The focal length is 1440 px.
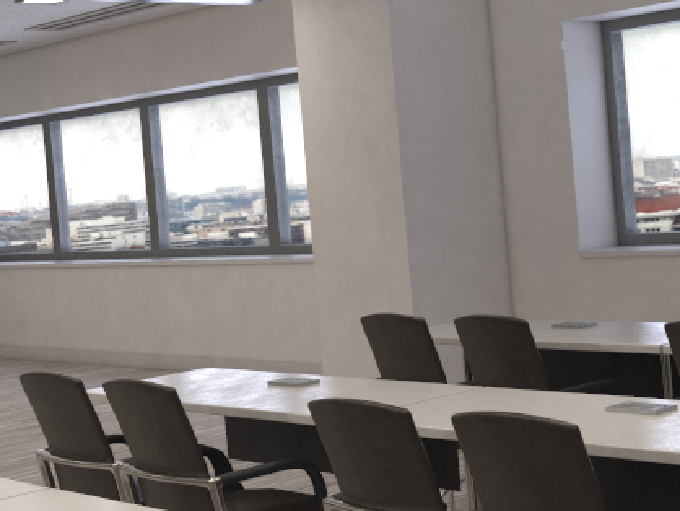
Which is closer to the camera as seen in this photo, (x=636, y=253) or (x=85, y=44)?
(x=636, y=253)

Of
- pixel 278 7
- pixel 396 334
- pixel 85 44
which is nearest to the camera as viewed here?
pixel 396 334

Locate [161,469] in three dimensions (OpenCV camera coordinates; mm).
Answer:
(-527, 637, 4388)

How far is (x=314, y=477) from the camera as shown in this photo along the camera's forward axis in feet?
14.6

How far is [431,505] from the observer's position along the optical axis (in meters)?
3.50

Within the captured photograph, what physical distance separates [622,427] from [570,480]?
625 mm

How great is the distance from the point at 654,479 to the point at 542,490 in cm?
101

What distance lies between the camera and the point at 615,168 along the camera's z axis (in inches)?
354

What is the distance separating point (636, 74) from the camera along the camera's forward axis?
8.84 meters

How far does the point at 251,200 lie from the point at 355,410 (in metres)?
8.55

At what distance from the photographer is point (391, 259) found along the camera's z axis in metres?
8.81

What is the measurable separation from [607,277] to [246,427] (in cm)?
371

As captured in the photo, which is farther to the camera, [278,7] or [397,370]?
[278,7]

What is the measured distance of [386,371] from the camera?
585 centimetres

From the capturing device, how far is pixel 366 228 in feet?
29.4

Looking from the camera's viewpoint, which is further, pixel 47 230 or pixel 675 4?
pixel 47 230

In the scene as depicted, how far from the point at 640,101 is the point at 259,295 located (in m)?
3.74

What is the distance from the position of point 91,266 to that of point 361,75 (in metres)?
5.07

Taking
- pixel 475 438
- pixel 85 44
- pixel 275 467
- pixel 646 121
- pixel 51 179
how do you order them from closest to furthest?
pixel 475 438
pixel 275 467
pixel 646 121
pixel 85 44
pixel 51 179

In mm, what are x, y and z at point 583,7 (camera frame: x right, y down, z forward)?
(1465, -1496, 8576)

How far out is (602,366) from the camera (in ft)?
20.0

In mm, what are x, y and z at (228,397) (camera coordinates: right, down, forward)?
(-366, 471, 4854)

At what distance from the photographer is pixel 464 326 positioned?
5.40m
